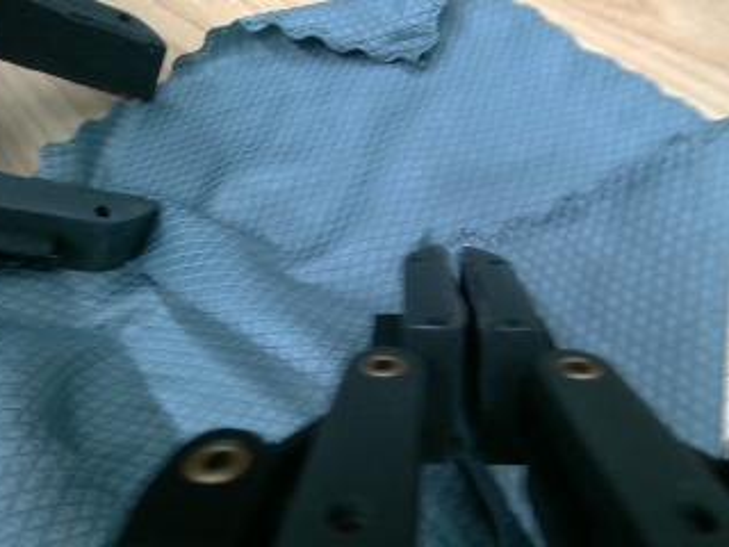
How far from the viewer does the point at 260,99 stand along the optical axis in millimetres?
151

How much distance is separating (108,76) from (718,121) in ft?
0.558

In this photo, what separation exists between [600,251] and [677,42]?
0.076m

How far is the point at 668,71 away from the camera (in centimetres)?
13.3

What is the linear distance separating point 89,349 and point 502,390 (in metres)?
0.083

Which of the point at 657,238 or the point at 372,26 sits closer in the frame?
the point at 657,238

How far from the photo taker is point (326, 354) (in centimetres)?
9.3

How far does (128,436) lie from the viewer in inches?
3.70

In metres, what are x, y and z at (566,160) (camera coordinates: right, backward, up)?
(0.054, -0.127, 0.030)

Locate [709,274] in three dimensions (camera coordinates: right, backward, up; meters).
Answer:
(0.081, -0.108, 0.000)

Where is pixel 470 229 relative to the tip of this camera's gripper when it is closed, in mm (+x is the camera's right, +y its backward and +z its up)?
(7, -12, 18)

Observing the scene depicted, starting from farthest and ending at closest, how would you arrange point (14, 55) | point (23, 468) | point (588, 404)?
point (14, 55) > point (23, 468) > point (588, 404)

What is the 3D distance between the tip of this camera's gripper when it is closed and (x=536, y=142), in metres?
0.054

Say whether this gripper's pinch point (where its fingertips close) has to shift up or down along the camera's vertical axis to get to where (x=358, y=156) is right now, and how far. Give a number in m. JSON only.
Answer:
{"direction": "up", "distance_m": 0.039}

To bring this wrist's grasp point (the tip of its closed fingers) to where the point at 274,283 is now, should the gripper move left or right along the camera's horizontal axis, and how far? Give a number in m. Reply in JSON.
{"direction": "left", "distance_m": 0.038}

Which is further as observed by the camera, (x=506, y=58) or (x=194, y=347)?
(x=506, y=58)

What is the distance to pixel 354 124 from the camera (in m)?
0.142

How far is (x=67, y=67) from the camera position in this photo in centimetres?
14.4

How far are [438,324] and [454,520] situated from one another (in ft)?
0.104

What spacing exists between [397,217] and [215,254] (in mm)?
45

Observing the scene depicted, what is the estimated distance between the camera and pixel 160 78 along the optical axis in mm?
162

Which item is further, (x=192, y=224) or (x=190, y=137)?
(x=190, y=137)

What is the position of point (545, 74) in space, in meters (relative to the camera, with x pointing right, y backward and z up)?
(0.053, -0.140, 0.058)

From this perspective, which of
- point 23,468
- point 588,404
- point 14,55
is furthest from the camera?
point 14,55

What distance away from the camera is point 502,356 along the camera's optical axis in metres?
0.074

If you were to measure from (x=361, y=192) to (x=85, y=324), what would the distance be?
0.073 meters

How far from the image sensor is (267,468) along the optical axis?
0.186 feet
